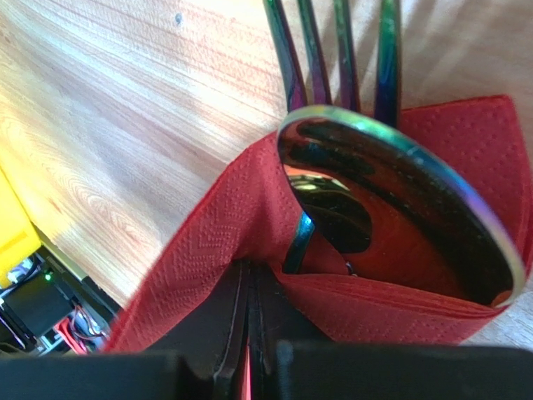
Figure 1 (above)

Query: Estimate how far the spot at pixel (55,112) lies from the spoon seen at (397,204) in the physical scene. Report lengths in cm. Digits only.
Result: 17.4
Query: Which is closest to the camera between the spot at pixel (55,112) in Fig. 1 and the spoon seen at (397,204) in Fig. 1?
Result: spoon seen at (397,204) in Fig. 1
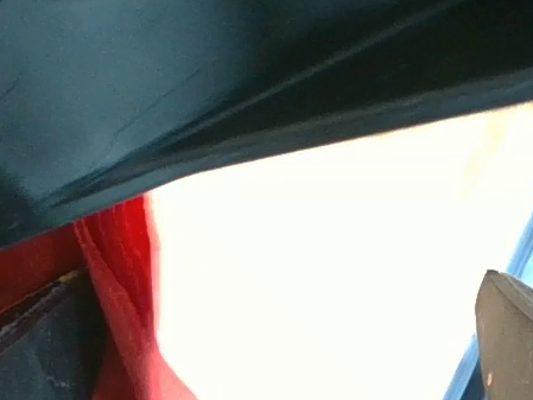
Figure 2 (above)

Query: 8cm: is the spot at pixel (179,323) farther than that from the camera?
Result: Yes.
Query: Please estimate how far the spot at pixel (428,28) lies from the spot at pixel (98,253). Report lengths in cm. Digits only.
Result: 8.7
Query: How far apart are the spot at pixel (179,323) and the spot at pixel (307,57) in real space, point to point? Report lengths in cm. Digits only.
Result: 11.5
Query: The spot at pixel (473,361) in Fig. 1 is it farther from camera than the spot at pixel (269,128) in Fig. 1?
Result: No.
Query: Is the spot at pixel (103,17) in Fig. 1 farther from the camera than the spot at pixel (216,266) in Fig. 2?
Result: No.
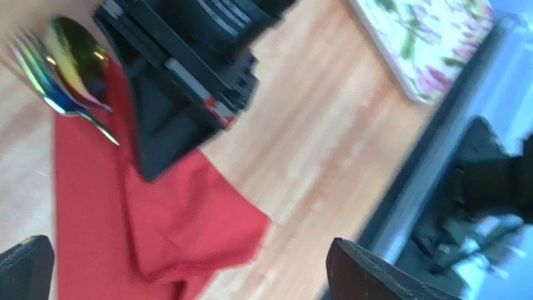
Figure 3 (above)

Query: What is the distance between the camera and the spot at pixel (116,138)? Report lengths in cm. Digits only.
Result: 34.6
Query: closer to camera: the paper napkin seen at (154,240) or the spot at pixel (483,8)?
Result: paper napkin seen at (154,240)
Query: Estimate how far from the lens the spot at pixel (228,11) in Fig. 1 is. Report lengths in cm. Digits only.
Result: 9.1
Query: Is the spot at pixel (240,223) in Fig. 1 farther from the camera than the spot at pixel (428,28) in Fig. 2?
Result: Yes.
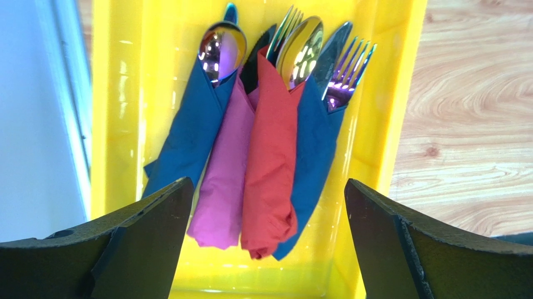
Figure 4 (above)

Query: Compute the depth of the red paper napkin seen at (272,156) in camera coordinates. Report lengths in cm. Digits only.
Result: 23.8
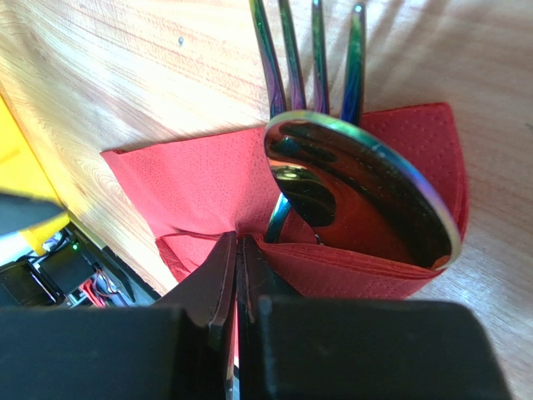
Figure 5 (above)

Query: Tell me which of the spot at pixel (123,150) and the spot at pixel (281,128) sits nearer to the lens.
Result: spot at pixel (281,128)
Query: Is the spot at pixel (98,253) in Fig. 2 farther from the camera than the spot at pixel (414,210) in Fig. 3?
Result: No.
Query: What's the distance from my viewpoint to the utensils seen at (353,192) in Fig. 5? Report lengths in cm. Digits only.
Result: 8.7
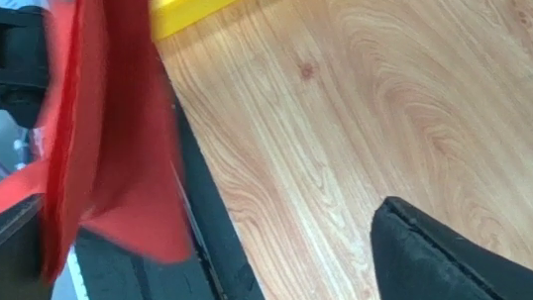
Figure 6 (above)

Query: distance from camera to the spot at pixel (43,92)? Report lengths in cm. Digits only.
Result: 50.4
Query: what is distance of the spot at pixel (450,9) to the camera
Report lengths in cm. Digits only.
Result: 49.5
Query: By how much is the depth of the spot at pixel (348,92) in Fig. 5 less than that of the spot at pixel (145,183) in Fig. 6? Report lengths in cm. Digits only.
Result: 10.9
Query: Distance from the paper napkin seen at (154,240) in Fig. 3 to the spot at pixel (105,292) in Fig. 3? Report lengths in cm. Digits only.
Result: 5.1
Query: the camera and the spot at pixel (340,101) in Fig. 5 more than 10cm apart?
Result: No.
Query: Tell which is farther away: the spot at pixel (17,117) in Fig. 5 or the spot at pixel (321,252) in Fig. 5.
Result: spot at pixel (17,117) in Fig. 5
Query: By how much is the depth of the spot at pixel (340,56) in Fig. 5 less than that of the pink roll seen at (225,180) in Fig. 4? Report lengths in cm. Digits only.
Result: 18.4
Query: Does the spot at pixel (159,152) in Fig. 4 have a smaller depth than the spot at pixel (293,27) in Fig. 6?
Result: Yes.
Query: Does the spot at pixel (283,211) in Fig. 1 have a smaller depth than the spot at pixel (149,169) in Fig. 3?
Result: Yes.
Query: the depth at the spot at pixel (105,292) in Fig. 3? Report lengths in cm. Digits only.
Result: 32.2
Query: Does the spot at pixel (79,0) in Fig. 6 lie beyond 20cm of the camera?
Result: No.
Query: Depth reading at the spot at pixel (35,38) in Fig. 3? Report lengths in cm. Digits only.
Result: 32.5
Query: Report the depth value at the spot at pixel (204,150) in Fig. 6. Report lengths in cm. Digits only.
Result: 56.3
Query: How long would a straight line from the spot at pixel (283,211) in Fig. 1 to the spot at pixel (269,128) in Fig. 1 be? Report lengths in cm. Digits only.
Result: 2.0
